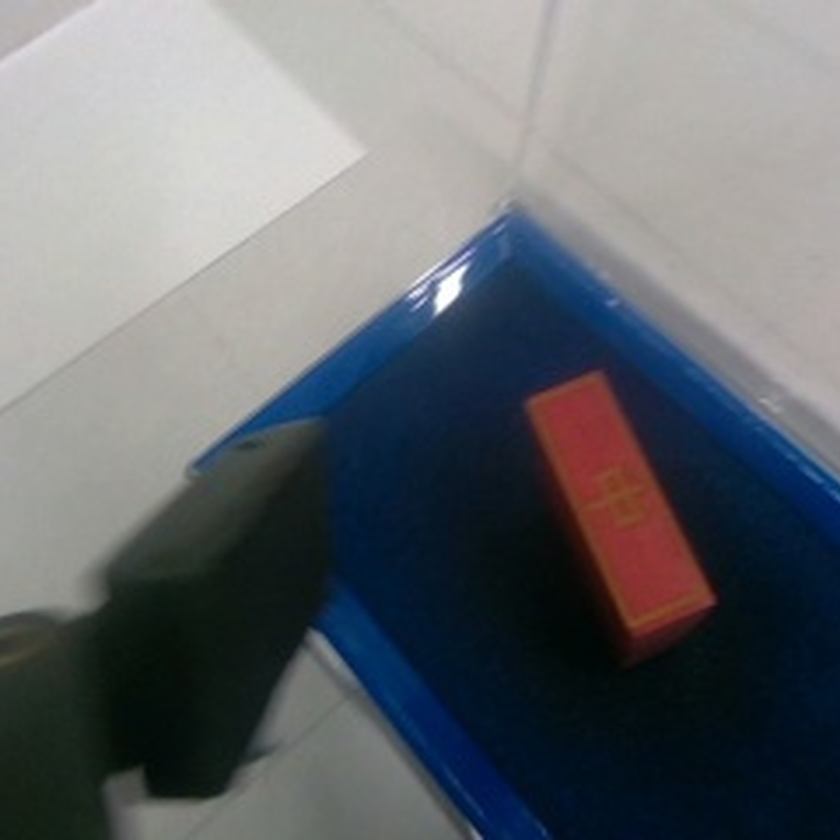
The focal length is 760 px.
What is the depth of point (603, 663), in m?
0.125
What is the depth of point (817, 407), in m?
0.156
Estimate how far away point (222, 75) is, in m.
0.206
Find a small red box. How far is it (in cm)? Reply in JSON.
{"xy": [621, 516], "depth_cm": 9.1}
